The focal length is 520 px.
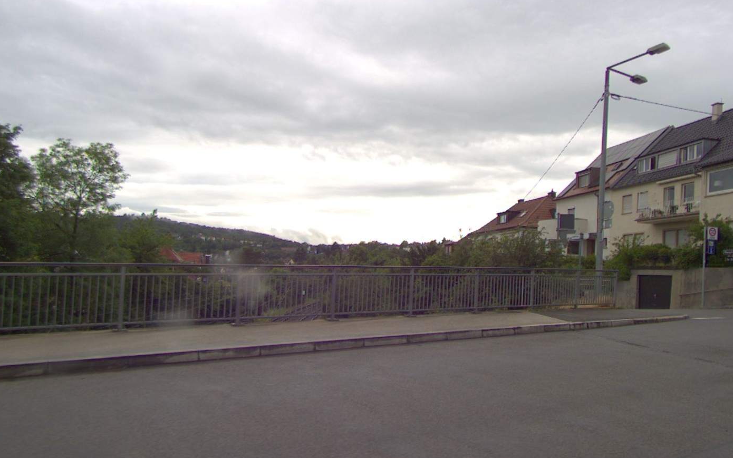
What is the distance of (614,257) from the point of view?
32.4 meters

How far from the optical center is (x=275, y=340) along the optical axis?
27.9 ft

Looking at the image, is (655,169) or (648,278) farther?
(655,169)

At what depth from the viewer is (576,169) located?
4972 cm

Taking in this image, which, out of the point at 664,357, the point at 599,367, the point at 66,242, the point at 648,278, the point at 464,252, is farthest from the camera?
the point at 66,242

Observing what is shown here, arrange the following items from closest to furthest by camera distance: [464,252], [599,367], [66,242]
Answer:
1. [599,367]
2. [464,252]
3. [66,242]

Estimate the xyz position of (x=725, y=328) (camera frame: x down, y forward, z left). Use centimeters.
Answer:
(228, 1290, -847)

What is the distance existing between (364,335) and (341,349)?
0.78 meters

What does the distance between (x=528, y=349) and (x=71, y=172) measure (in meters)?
29.7

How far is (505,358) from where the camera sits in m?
8.21

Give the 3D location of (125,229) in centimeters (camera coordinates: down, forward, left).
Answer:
(4, 4294, 2062)

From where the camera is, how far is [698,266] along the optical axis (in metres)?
27.7

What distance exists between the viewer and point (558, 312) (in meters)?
14.2

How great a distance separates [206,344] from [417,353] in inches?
135

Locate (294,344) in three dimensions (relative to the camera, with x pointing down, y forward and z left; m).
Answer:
(1.86, 8.57, 1.22)

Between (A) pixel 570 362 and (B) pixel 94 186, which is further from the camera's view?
(B) pixel 94 186

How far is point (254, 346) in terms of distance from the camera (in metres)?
8.18

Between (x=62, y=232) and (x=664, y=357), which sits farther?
(x=62, y=232)

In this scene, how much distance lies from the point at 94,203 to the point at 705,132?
41.7m

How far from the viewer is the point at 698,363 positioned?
26.8 feet

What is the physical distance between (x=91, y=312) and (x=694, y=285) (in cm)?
3708

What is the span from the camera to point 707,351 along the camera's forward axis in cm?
930

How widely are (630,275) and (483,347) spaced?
87.9ft
